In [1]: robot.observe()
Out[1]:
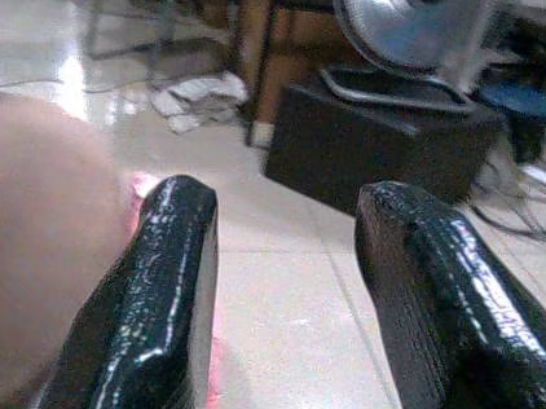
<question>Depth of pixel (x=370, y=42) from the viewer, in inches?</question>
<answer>48.1 inches</answer>
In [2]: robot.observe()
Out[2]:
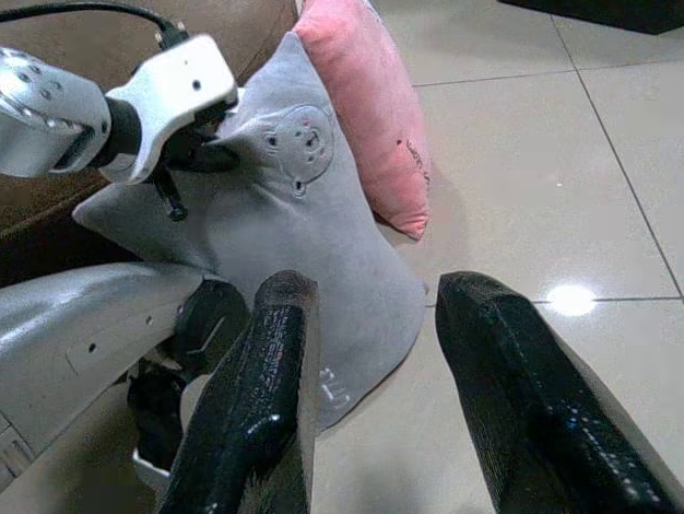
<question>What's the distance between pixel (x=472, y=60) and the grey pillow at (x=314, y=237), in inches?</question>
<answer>27.7 inches</answer>
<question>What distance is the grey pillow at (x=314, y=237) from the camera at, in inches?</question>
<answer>17.4 inches</answer>
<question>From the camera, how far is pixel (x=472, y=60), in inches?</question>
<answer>36.8 inches</answer>
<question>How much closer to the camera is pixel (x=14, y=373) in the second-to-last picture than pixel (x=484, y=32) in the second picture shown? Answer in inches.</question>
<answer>17.5 inches</answer>
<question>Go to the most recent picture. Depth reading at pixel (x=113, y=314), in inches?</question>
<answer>12.2 inches</answer>
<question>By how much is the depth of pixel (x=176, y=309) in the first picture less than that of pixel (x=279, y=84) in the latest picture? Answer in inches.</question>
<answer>13.3 inches</answer>
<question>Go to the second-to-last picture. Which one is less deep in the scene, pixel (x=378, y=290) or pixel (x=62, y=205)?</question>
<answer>pixel (x=378, y=290)</answer>
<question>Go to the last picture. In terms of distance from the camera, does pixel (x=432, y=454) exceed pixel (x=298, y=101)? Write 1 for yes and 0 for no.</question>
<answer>1</answer>
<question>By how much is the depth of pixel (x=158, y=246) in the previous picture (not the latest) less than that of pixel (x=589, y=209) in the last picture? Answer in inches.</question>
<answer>24.4 inches</answer>
